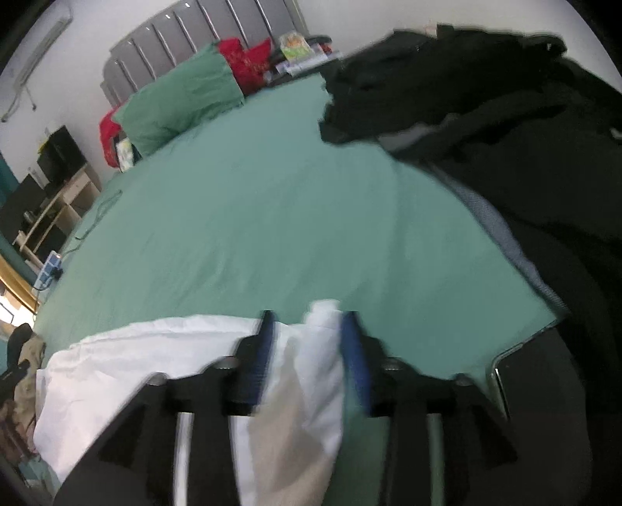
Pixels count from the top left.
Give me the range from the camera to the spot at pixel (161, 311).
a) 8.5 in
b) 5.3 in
a)
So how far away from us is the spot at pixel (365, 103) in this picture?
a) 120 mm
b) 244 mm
b)
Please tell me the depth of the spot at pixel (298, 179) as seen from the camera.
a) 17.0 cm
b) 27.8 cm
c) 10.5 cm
b)
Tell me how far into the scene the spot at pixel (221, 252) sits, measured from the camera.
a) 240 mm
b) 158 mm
a)
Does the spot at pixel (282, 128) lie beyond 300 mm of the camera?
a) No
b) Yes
b)
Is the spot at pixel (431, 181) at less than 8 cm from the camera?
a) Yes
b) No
b)
